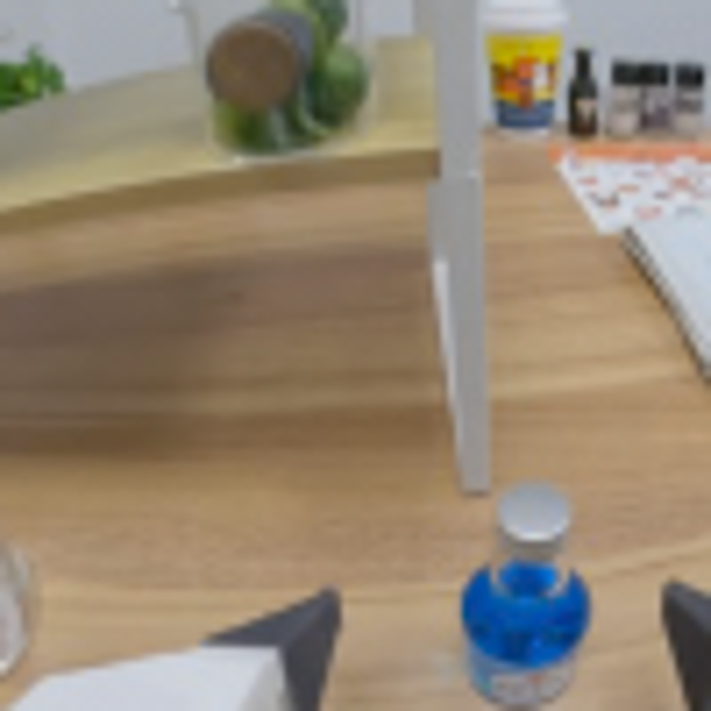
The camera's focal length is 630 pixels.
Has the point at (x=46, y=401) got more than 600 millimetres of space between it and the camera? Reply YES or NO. NO.
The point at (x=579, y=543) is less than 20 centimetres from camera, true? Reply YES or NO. NO.
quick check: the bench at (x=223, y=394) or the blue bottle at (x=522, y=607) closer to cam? blue bottle
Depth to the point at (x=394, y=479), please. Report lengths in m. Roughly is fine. 0.28
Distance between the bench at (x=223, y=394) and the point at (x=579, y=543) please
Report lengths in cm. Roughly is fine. 21
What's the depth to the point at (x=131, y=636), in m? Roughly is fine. 0.23
